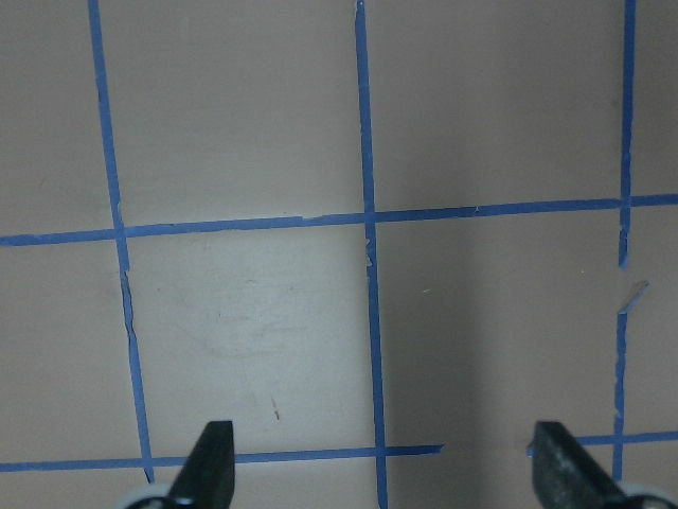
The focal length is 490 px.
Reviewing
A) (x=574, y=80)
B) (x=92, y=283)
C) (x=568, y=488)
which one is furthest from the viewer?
(x=92, y=283)

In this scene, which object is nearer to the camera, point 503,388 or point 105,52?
point 105,52

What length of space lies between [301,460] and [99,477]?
0.697ft

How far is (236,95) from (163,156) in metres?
0.09

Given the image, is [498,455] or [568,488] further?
[498,455]

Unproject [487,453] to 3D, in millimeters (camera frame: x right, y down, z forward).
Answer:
(147, 204, 499)

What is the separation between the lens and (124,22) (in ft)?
1.45

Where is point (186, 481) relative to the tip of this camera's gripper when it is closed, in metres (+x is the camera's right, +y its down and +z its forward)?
(-0.048, -0.006, -0.048)

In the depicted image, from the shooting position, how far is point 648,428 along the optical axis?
0.49m

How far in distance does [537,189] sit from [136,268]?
1.281 feet

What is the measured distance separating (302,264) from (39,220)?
25.5 cm

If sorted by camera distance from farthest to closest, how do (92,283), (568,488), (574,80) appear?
(92,283), (574,80), (568,488)

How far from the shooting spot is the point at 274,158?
45.8 centimetres

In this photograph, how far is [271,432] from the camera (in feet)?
1.64

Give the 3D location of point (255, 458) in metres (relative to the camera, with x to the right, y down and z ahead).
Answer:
(-0.090, 0.210, 0.503)

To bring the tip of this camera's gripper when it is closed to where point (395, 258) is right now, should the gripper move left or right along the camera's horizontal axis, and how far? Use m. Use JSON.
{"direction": "right", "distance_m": 0.038}

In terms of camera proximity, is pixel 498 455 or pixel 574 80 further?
pixel 498 455

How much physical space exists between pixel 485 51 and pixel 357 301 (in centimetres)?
25.9

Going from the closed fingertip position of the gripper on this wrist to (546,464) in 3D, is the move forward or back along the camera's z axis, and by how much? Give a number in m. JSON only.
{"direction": "back", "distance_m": 0.024}

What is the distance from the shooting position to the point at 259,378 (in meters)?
0.49

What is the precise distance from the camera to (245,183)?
1.515 ft

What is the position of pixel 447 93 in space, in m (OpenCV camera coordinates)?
(0.095, -0.146, 0.447)

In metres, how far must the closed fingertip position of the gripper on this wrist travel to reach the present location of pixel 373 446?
0.37

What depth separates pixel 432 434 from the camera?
49.7cm

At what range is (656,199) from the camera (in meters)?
0.46

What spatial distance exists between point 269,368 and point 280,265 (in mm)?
105

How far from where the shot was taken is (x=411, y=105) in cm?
44.9
